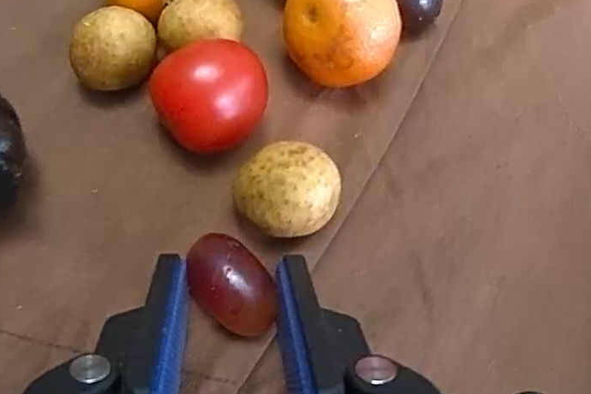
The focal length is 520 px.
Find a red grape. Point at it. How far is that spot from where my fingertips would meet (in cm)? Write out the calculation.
Where the fingertips would meet: at (233, 281), depth ≈ 12.9 cm
Red grape: at (232, 296), depth ≈ 11.8 cm
Forward = object depth − fingertip depth = 11.8 − 12.9 = -1.1 cm
Right of the fingertips ≈ 0.0 cm
Down from the fingertips ≈ 0.0 cm
Straight-line distance = √(forward² + right² + down²) = √((-1.1)² + 0.0² + 0.0²) = 1.1 cm
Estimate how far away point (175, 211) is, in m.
0.145
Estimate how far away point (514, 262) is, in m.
0.129
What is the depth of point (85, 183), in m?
0.151
